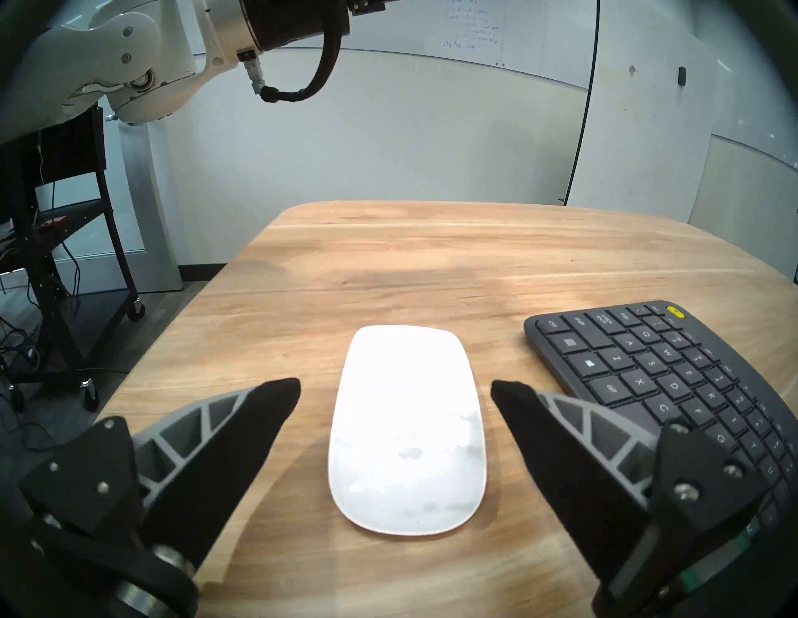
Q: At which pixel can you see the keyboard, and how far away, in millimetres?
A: (674, 380), 132mm
